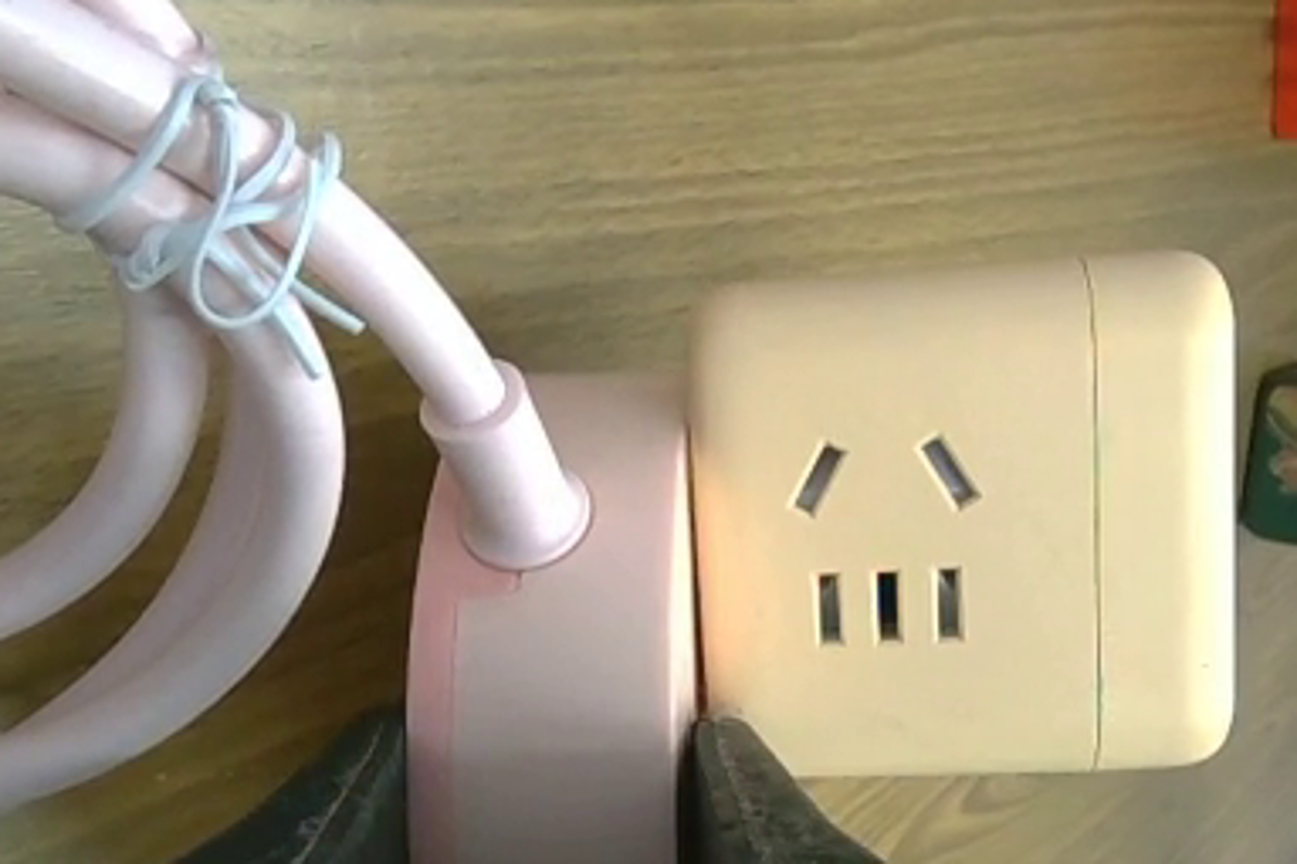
> If the image were mistakenly rotated a full 360 degrees, which side of centre would the beige plug land on, left or right?
right
> Viewing this photo on a small screen that starts at the top and scrolls down, which of the pink socket or the beige plug comes into view first?
the beige plug
> Suppose the picture is mirrored left-to-right. Is the beige plug then to the right or left of the pink socket?
left
> A scan reads the image's pixels row by row starting from the top. Which does it reach first, the pink socket or the beige plug?
the beige plug
